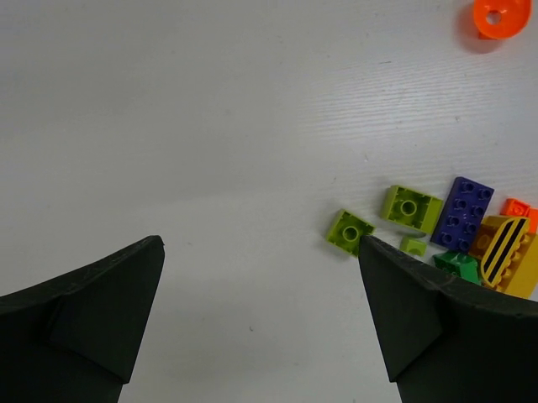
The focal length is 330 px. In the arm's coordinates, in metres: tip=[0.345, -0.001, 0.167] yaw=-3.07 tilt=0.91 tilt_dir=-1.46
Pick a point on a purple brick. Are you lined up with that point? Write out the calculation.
Purple brick: pixel (467, 201)
Where the gripper would land if lowered vertically: (274, 227)
Gap right in the picture ≈ 0.171 m
Gap up in the picture ≈ 0.022 m
Picture right, in the arm's axes = (cos(yaw), sin(yaw)) = (cos(-3.07), sin(-3.07)) = (-0.997, -0.072)
Picture up, in the arm's axes = (-sin(yaw), cos(yaw)) = (0.072, -0.997)
Move = gap right × picture right + gap up × picture up = 0.171 × (-0.997, -0.072) + 0.022 × (0.072, -0.997) = (-0.169, -0.034) m
New position = tip + move = (0.345, -0.001) + (-0.169, -0.034) = (0.176, -0.035) m
Length of the move = √((-0.169)² + (-0.034)²) = 0.172 m
Lined up (within 0.02 m)? 0.172 ≥ 0.02, so no
